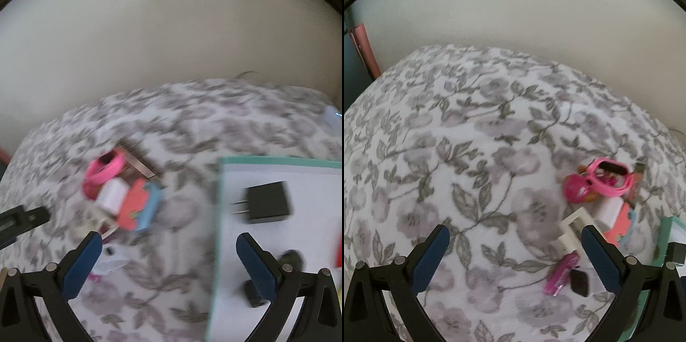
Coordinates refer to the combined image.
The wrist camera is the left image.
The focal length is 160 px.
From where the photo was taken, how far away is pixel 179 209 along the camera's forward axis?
0.20 m

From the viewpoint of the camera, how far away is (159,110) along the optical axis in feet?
1.07

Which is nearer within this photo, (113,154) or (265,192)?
(265,192)

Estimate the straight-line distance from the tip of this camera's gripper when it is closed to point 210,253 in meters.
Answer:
0.08

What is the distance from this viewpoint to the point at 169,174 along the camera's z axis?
0.772ft

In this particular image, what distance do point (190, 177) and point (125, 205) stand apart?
96mm

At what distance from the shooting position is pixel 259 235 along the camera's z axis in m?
0.16

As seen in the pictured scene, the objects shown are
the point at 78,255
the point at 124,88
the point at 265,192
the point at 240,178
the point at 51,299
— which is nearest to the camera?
the point at 51,299

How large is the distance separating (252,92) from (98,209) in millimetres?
383

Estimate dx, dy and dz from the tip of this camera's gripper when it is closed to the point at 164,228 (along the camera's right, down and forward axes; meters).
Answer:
(-0.007, 0.024, 0.068)

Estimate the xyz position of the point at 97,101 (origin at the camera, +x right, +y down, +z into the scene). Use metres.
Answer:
(-0.231, -0.225, 0.449)

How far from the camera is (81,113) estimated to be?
44.5 centimetres

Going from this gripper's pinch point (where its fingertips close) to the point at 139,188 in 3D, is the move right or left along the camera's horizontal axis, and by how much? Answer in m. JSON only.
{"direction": "left", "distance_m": 0.041}

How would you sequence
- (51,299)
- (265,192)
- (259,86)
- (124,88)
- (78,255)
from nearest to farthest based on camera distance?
(51,299) → (78,255) → (265,192) → (259,86) → (124,88)

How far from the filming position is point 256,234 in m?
0.16

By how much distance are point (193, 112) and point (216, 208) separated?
193 millimetres

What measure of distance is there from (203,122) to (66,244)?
12.48 inches

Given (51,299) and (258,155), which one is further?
(258,155)

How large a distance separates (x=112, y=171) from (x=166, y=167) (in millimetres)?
80

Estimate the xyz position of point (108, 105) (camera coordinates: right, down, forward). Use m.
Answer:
(-0.177, -0.191, 0.412)

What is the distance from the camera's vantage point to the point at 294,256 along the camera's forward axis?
0.369ft

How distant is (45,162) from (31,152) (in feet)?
0.62

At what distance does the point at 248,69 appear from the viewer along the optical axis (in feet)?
1.13

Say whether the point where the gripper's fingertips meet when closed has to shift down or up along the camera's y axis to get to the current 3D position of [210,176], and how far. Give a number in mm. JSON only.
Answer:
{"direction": "up", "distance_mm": 40}

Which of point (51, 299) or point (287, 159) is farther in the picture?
point (287, 159)

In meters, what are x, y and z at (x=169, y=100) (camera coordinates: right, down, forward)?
(-0.002, -0.160, 0.343)

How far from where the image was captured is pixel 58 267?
57 millimetres
